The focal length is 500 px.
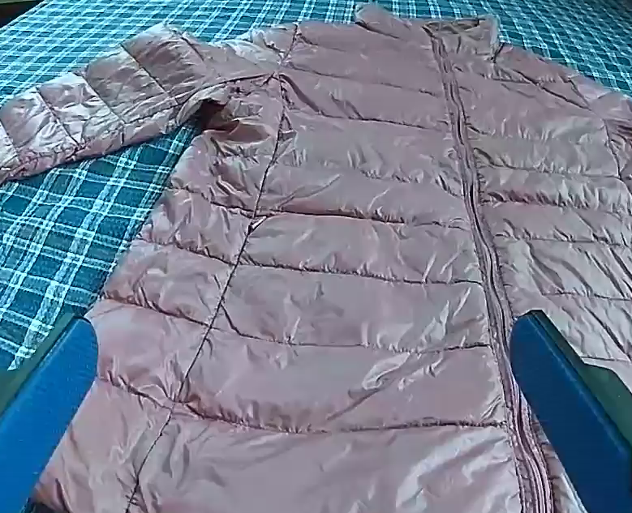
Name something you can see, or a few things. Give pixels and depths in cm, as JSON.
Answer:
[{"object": "pink quilted puffer jacket", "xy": [346, 255], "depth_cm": 33.6}]

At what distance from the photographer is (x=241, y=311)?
0.303m

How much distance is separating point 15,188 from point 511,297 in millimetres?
401

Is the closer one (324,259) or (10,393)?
(10,393)

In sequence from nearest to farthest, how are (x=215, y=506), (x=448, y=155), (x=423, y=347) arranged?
1. (x=215, y=506)
2. (x=423, y=347)
3. (x=448, y=155)

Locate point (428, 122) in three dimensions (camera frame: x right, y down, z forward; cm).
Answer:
(10.8, -12.5, 45.5)

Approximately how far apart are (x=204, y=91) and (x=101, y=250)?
0.179 metres

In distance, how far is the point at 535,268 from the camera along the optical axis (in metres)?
0.336

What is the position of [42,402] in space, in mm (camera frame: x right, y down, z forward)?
(-52, 30, 84)

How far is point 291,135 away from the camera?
412mm

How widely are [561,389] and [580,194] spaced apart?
0.364 m

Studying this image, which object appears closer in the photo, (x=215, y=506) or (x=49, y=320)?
(x=215, y=506)

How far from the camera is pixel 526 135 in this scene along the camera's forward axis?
45.7cm

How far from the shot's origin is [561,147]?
1.466ft

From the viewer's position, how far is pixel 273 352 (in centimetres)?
28.5

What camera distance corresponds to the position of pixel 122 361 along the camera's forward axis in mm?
270

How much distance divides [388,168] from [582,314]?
0.191m

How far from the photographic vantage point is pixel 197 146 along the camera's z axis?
1.324ft
